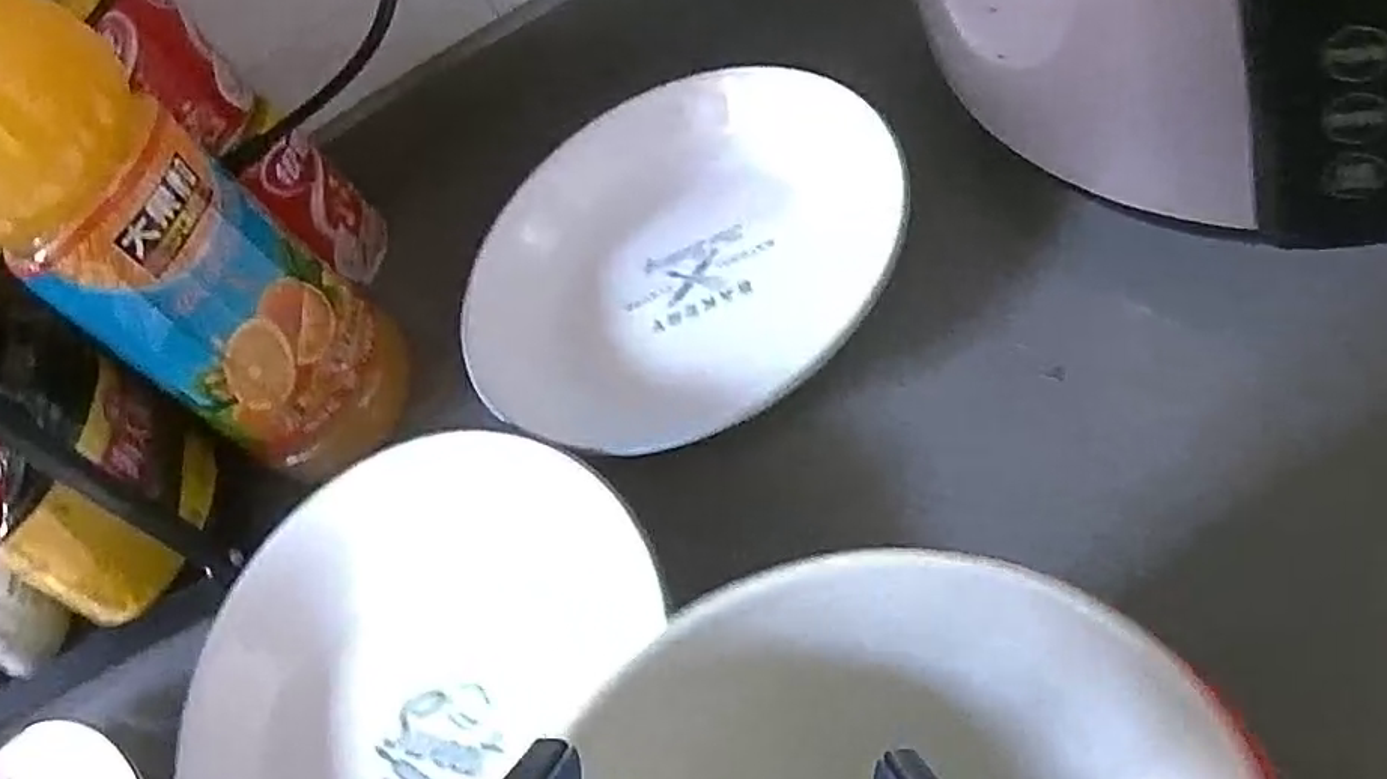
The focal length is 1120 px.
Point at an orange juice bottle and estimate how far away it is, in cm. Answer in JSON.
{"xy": [17, 121], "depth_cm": 28.5}
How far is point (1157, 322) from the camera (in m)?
0.334
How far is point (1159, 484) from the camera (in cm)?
31.1
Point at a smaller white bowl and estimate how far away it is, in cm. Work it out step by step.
Location: (710, 236)
Endpoints: (489, 407), (878, 115)
Span in pixels = √((878 − 489)² + (407 − 115)²) = 486 px
Actual span ≈ 17.4 cm
Depth = focal length × actual span ÷ span in pixels = 1120 × 17.4 ÷ 486 = 40.1 cm
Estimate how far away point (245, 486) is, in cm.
46.6
